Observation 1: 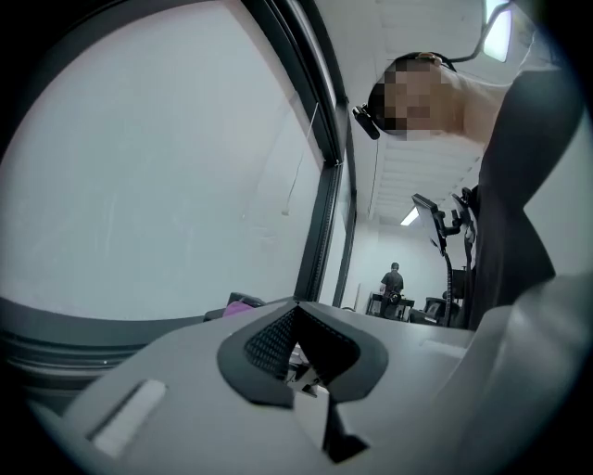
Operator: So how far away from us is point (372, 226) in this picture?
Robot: 141.1 inches
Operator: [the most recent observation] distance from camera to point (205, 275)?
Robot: 9.7 inches
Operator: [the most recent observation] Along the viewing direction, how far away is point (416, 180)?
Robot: 77.7 inches
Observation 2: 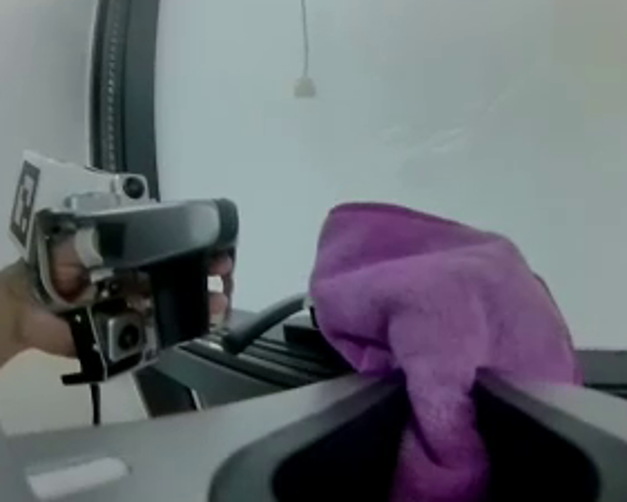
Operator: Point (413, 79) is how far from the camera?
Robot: 12.5 inches
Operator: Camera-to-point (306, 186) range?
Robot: 17.4 inches
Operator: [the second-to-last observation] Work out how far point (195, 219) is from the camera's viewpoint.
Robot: 8.6 inches
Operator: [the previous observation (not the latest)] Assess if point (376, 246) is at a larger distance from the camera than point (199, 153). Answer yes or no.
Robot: yes
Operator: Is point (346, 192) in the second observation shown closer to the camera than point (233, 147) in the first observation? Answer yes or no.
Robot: no
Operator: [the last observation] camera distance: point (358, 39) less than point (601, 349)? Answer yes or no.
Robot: no
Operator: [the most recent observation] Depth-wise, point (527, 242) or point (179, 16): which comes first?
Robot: point (527, 242)
